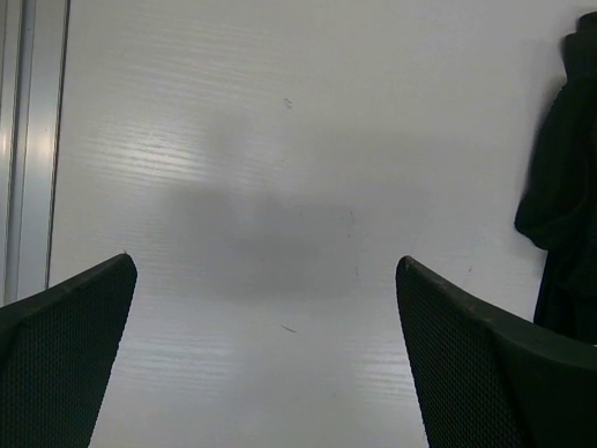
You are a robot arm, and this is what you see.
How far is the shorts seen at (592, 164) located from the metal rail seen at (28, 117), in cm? Roughly 41.6 cm.
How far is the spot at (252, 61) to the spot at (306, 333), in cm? Straight line: 20.5 cm.
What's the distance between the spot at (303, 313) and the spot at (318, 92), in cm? Around 16.5 cm, point to point.
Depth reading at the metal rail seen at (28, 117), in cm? I'd say 29.8 cm.
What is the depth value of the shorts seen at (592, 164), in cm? The camera is 35.5 cm from the shorts seen at (592, 164).
